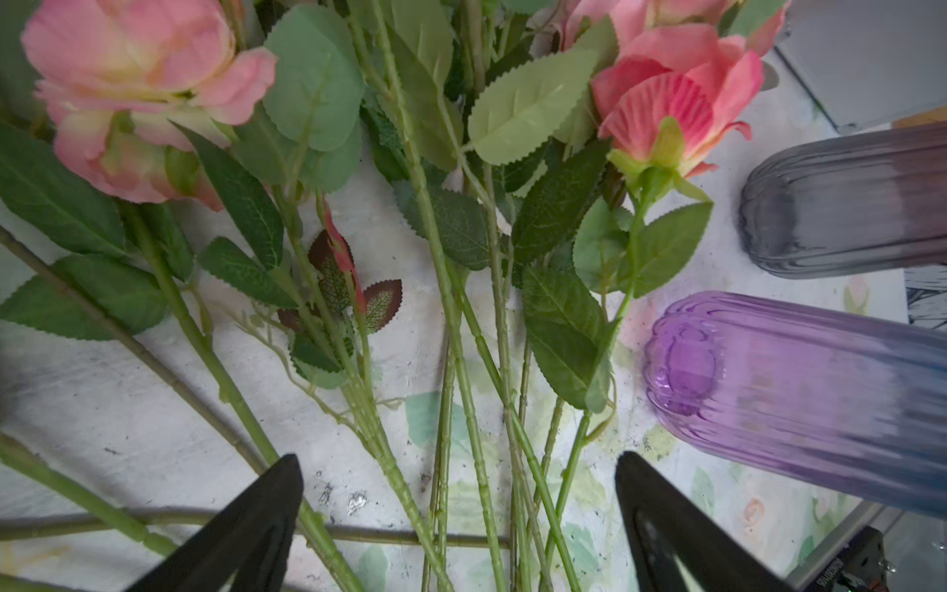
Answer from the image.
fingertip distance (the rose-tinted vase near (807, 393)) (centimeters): 19.2
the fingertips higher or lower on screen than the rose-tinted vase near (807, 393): lower
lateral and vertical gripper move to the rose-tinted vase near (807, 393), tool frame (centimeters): 17.7 to the right, 3.5 down
